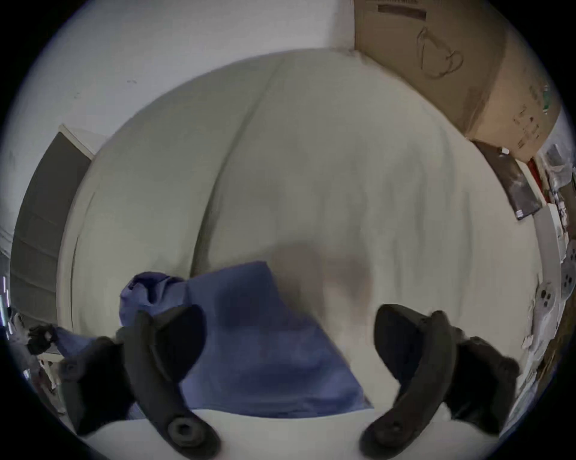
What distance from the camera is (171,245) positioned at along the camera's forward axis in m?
0.14

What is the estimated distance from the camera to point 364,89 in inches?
8.34

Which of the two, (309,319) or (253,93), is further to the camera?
(253,93)

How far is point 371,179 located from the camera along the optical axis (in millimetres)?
142

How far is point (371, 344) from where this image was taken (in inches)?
3.73

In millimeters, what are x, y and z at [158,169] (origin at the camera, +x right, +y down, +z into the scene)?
(-192, -90, 196)

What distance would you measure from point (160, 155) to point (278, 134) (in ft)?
0.66

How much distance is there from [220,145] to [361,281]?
214 mm

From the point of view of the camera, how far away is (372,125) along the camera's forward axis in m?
0.17

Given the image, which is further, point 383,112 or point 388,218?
point 383,112

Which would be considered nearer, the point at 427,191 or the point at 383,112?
the point at 427,191

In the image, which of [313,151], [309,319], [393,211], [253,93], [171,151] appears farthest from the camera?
[253,93]

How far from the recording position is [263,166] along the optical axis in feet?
0.53

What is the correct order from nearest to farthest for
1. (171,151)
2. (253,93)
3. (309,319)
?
(309,319) → (171,151) → (253,93)

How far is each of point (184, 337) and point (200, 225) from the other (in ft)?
0.35

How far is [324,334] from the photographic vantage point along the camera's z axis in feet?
0.34

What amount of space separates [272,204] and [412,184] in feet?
0.45

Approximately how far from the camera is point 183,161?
0.622ft

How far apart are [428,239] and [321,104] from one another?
21.8cm

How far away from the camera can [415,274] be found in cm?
10.7

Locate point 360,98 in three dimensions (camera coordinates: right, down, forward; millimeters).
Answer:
(113, -208, 199)

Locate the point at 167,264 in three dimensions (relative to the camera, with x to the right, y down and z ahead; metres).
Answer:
(-0.118, 0.034, 0.138)

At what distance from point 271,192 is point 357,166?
87 millimetres
